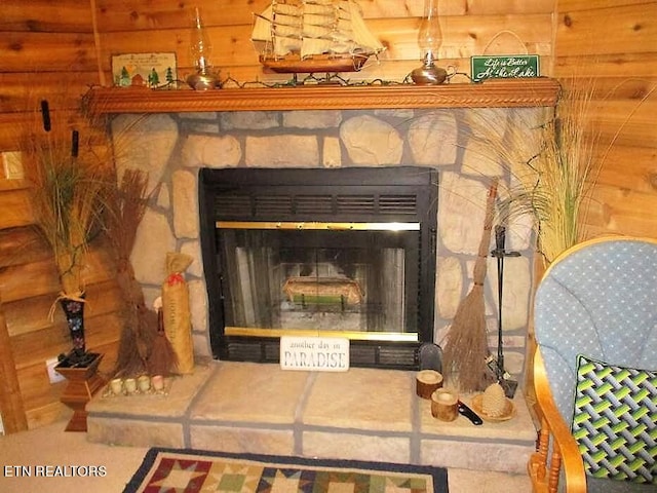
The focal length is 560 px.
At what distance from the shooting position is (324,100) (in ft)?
7.11

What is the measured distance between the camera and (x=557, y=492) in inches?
60.2

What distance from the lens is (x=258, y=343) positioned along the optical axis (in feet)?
8.84

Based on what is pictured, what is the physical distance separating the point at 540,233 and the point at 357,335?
0.95m

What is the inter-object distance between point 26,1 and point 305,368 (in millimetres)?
1949

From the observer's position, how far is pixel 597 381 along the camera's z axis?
5.25ft

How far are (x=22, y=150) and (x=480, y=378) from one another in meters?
2.15

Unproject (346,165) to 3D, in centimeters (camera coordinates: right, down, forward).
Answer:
(8, -35, 240)

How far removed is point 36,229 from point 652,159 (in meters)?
2.41

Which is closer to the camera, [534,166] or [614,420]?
[614,420]

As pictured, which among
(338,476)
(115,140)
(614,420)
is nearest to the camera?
(614,420)

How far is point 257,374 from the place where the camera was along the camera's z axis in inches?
102

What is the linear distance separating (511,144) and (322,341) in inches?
47.0

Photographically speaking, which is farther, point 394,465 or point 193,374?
point 193,374

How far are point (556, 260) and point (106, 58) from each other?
2.08 meters

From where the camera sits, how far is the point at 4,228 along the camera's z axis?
2.32m

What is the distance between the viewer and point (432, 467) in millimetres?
2180

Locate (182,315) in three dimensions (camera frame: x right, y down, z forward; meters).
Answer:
(-0.66, 0.31, 2.52)

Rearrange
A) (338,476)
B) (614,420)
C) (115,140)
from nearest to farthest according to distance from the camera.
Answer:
(614,420) < (338,476) < (115,140)

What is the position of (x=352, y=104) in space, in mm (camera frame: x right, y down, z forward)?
(94, -552, 2154)

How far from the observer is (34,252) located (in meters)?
2.41

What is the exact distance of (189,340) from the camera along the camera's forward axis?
2.59 metres

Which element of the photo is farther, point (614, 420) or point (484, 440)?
point (484, 440)
